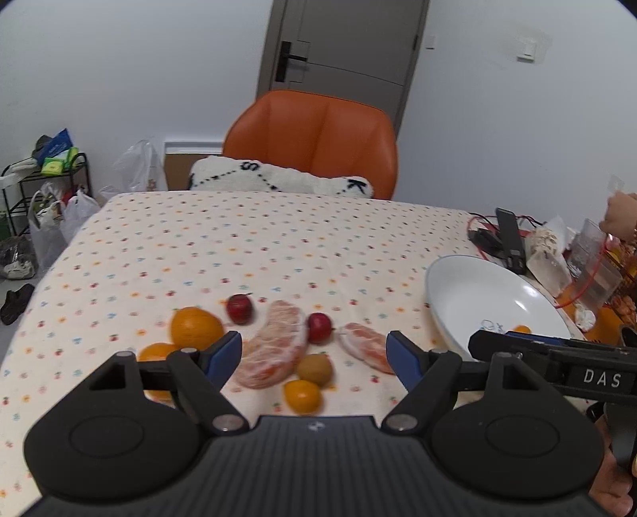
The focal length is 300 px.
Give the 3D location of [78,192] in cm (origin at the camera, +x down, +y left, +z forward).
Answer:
(-34.4, 110.7, 102.0)

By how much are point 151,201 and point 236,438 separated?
43.7 cm

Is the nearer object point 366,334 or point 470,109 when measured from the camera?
point 366,334

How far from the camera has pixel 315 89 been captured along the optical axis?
143.3cm

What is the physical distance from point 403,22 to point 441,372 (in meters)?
1.928

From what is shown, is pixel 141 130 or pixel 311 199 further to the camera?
pixel 141 130

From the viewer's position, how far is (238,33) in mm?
1145

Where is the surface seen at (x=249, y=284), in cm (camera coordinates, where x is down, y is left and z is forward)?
(1.8, 6.7, 29.0)

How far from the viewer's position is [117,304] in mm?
229

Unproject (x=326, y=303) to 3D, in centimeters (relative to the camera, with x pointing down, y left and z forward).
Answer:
(3.7, -1.0, 28.8)

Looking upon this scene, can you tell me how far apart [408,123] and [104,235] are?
171.6 cm

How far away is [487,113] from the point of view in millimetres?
1002

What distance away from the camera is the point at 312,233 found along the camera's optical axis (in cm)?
39.4

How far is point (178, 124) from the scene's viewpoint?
136.8cm

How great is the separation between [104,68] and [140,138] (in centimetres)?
50.6

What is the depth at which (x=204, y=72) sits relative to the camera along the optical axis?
123.7 centimetres

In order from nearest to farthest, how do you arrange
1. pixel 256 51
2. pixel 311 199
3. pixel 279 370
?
pixel 279 370
pixel 311 199
pixel 256 51

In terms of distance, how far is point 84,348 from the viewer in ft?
0.596

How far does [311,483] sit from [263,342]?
0.599 feet

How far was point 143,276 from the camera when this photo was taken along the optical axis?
267mm

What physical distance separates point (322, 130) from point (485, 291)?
0.639 metres

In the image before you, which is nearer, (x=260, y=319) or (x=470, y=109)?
(x=260, y=319)

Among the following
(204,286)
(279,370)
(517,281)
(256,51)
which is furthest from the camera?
(256,51)
